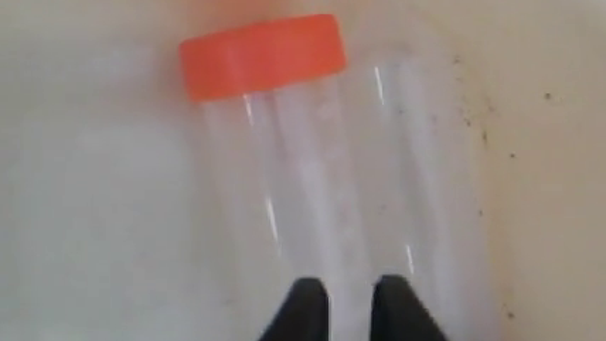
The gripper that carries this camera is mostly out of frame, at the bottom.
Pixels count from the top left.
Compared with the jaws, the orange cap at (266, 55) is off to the left.
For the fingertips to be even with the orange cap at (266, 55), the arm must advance 1.2 in.
